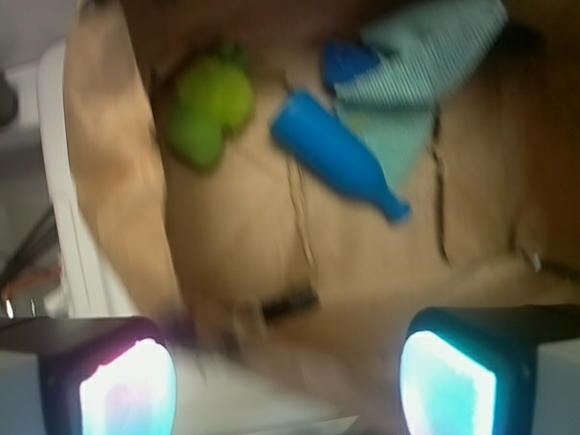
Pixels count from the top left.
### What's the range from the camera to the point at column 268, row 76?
About 21.0cm

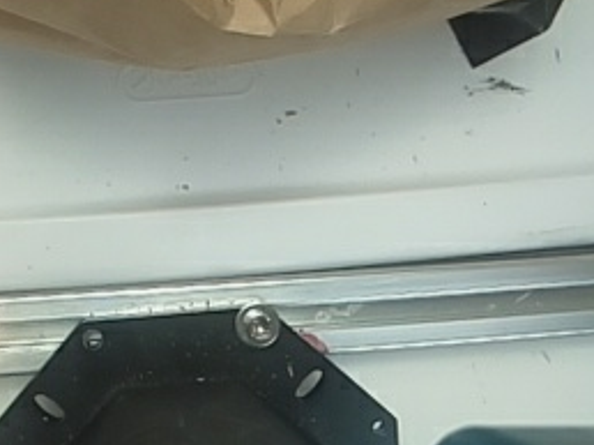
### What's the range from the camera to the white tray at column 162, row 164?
About 26.0cm

